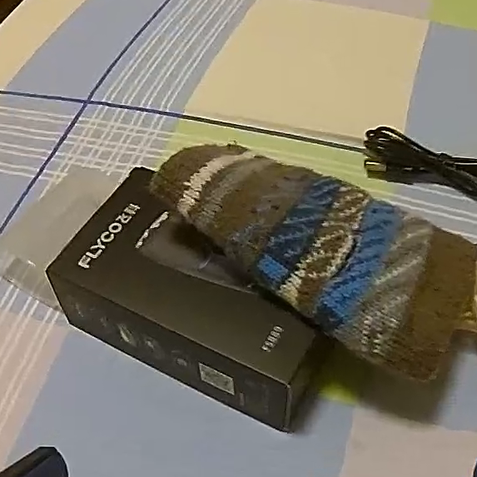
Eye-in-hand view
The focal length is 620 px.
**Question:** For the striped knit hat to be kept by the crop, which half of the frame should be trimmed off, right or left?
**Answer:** Left.

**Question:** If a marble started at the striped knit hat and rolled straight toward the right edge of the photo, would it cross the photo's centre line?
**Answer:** No.

